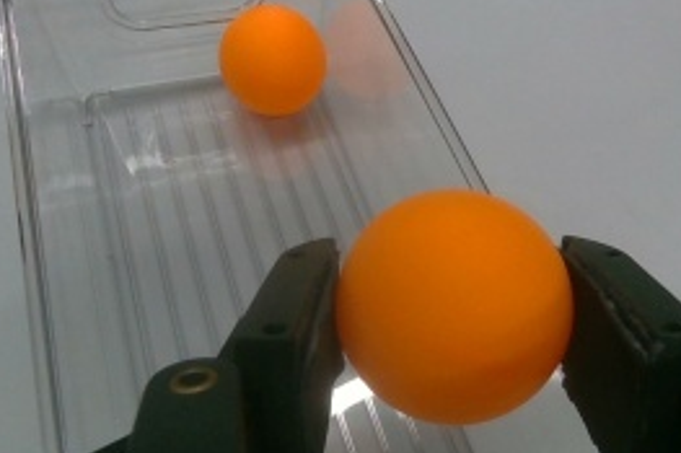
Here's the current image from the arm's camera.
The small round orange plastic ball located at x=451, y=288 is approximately 36 mm in width.
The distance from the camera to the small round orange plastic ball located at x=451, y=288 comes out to 81 mm.
